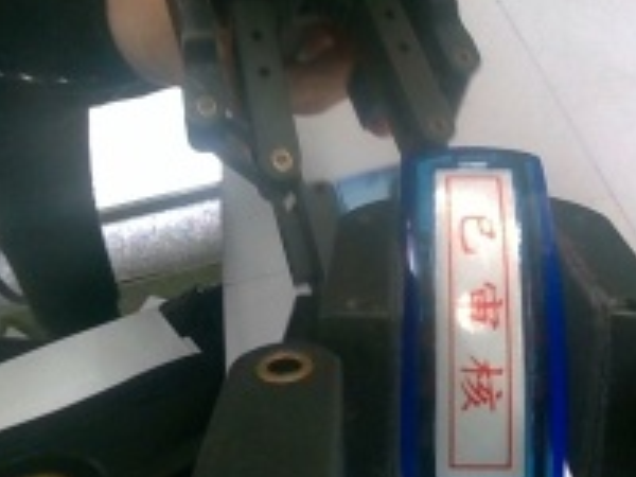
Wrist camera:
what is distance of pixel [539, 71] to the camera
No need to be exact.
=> Approximately 41 cm.
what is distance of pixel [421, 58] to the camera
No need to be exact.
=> Approximately 19 cm.
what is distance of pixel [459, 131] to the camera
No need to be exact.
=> Approximately 39 cm.
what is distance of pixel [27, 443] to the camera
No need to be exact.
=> Approximately 33 cm.
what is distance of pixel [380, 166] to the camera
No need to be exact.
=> Approximately 38 cm.
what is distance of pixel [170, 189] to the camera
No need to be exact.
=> Approximately 148 cm.
